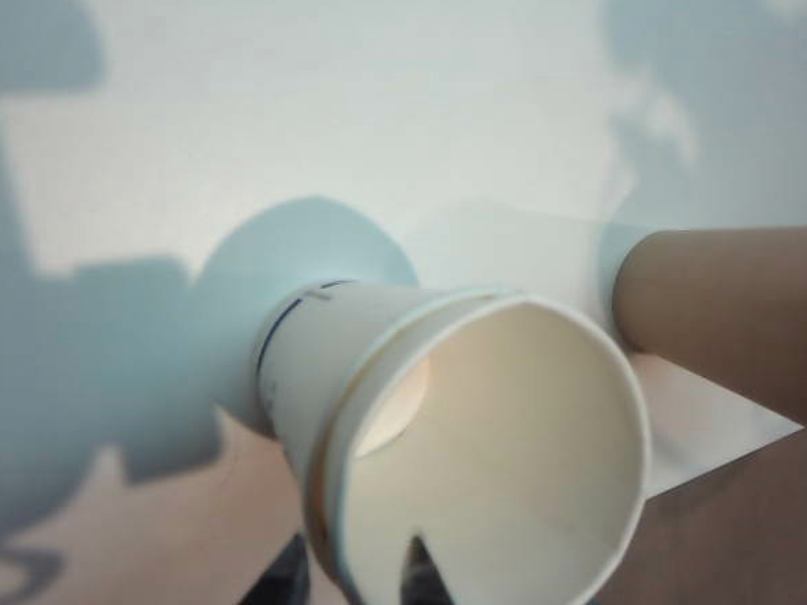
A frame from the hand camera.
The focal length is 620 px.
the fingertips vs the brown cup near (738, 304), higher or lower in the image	lower
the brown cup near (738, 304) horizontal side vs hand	right
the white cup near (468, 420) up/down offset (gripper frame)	45 mm down
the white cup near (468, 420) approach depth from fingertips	90 mm
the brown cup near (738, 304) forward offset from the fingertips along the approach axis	117 mm
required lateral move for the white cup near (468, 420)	right
